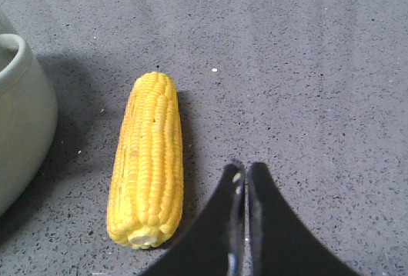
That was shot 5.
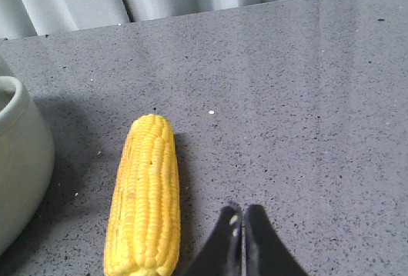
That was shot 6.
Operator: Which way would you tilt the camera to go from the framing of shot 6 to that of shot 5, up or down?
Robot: Down
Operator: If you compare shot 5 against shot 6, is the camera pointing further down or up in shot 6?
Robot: Up
